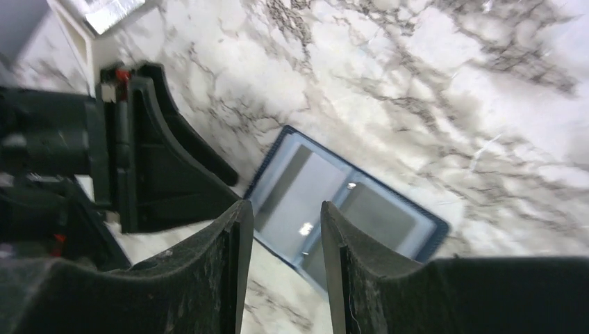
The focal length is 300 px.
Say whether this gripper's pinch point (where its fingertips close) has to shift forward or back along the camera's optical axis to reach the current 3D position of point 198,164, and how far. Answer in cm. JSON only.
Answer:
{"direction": "forward", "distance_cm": 6.2}

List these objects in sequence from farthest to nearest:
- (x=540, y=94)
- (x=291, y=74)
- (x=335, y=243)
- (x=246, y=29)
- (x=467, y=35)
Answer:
(x=246, y=29), (x=291, y=74), (x=467, y=35), (x=540, y=94), (x=335, y=243)

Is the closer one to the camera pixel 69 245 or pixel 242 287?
pixel 242 287

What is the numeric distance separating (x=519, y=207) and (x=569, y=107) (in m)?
0.08

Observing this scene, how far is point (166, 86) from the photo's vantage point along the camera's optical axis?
0.23 metres

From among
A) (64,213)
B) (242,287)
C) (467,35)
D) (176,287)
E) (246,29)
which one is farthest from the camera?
(64,213)

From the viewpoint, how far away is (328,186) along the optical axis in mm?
259

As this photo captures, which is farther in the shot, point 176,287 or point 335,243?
point 335,243

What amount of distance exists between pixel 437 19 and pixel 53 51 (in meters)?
0.48

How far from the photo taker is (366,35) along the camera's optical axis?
260 mm

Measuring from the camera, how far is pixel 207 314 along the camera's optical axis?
0.08 m

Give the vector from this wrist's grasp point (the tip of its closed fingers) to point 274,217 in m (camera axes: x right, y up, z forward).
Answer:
(-0.014, -0.025, 0.124)

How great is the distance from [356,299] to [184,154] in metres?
0.17

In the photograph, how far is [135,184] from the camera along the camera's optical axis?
18.6 cm

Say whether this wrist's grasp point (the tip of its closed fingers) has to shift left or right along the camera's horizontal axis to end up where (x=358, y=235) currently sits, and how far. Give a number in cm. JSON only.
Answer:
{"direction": "right", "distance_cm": 2.5}

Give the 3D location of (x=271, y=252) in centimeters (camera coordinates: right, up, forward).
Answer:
(-2.2, -7.5, 27.0)

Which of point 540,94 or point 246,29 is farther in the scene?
point 246,29

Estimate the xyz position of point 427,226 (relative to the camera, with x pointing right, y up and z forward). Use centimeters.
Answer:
(10.0, -4.4, 22.9)

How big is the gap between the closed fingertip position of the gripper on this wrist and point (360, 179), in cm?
11.7

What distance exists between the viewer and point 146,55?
1.142 ft

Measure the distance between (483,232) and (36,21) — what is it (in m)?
0.62

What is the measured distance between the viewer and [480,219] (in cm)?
21.7

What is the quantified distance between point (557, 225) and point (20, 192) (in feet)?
1.60

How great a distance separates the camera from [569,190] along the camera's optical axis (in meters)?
0.20

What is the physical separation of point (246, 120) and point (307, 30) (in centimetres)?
10.1

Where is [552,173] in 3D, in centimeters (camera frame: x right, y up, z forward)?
(17.7, -0.3, 20.5)

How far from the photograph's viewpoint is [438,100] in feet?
0.77
